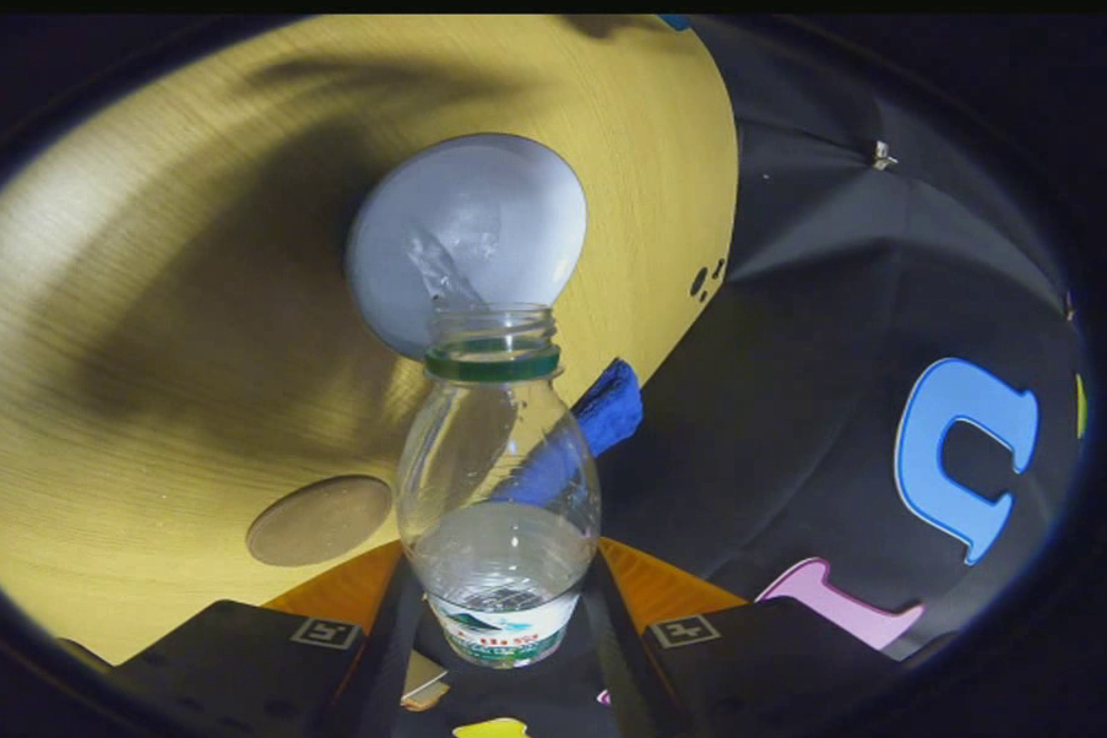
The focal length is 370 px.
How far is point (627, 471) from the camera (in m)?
0.50
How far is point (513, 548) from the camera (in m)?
0.10
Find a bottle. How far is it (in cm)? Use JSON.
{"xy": [495, 477], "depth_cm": 9.5}
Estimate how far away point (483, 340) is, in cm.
8.8
